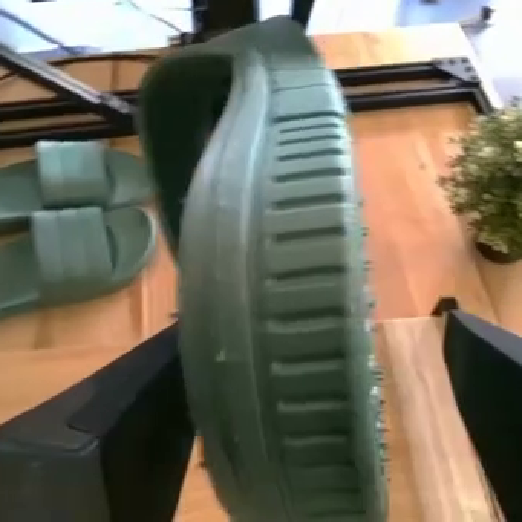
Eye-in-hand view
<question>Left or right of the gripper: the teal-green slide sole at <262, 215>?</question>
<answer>For the teal-green slide sole at <262, 215>, it's left.</answer>
